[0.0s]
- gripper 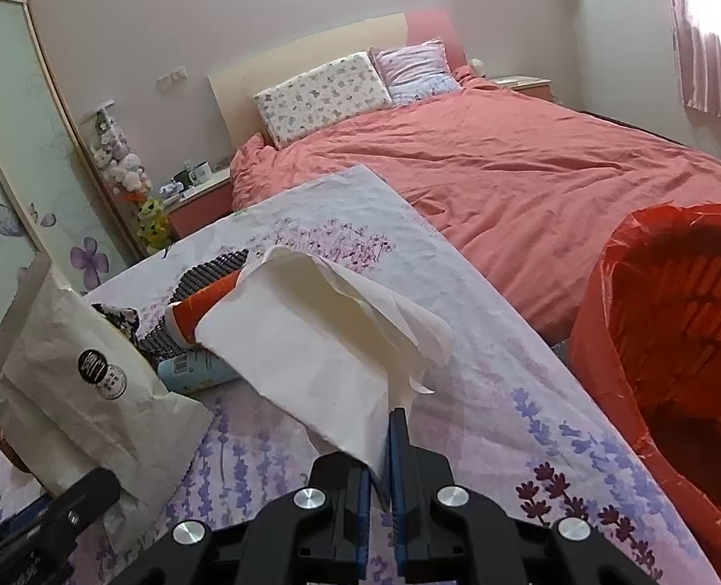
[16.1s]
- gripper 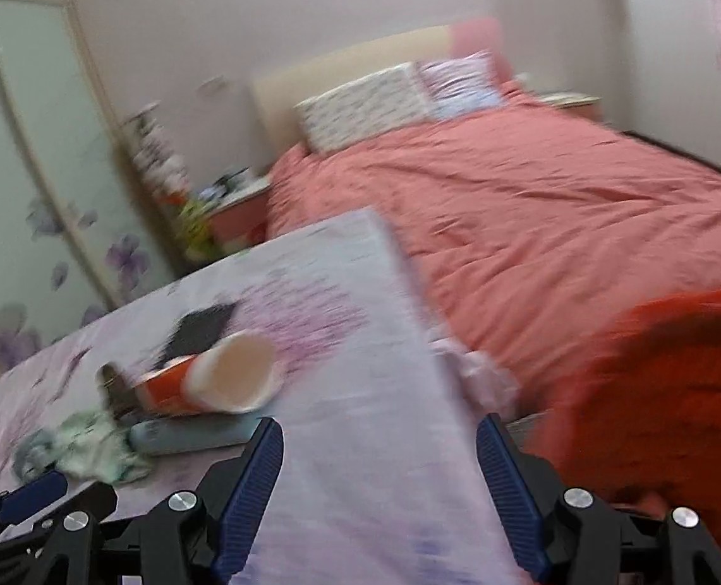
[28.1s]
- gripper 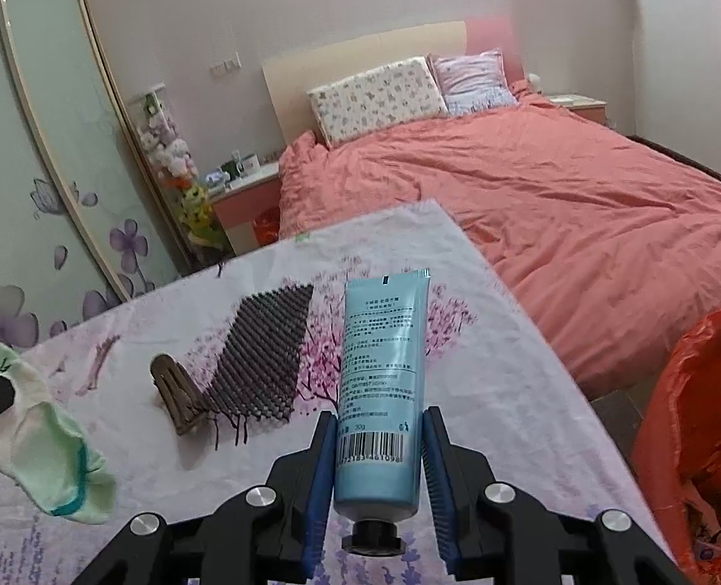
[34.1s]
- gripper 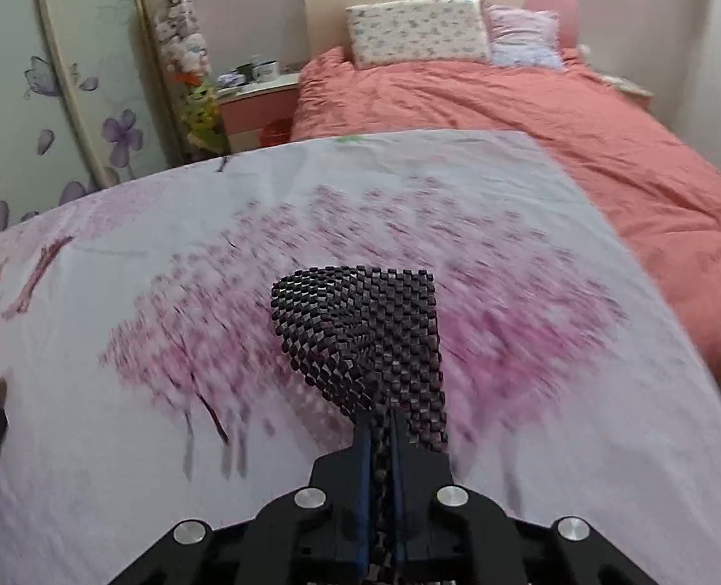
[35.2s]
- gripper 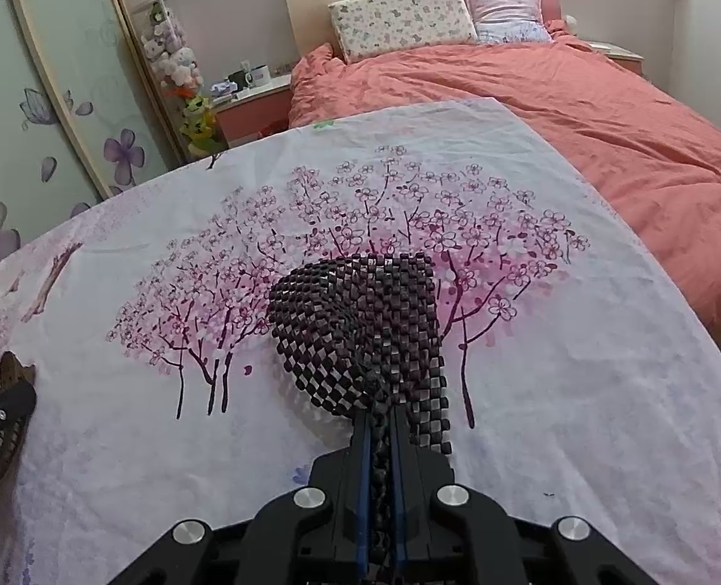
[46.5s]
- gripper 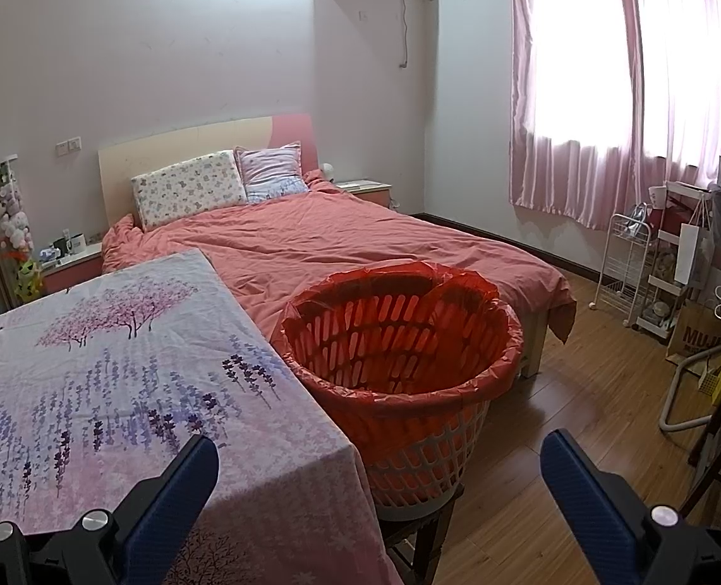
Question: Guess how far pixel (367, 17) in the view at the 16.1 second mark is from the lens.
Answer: The camera is 1797 mm from pixel (367, 17) in the view at the 16.1 second mark.

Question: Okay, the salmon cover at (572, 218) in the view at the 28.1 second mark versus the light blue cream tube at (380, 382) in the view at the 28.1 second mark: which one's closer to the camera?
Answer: That's the light blue cream tube.

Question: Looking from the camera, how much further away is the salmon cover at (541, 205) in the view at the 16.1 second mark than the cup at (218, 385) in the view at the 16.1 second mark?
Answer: It's 676 mm deeper.

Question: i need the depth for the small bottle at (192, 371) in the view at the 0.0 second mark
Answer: 219 mm.

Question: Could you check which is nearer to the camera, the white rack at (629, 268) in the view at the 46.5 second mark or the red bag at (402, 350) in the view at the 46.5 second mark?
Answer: Looks like the red bag.

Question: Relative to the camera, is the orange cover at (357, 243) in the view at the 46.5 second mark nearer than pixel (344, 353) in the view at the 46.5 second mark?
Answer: No.

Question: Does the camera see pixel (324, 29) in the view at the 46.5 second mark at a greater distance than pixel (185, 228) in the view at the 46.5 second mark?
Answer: Yes.

